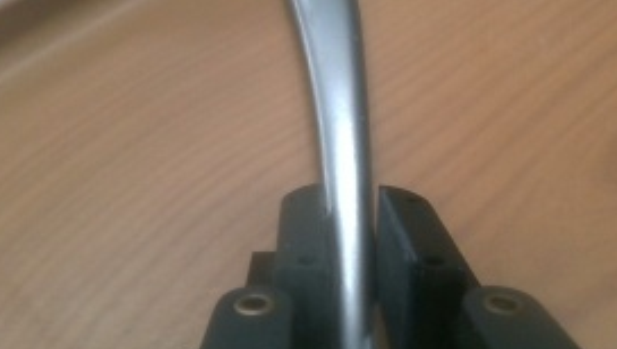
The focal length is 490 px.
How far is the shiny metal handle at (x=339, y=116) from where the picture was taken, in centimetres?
10 centimetres
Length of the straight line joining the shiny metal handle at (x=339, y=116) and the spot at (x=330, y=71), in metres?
0.01 metres
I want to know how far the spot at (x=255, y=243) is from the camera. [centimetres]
12 centimetres
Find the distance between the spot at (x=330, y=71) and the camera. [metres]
0.11 metres
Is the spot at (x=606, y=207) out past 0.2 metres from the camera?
No
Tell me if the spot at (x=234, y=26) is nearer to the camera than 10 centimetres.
No
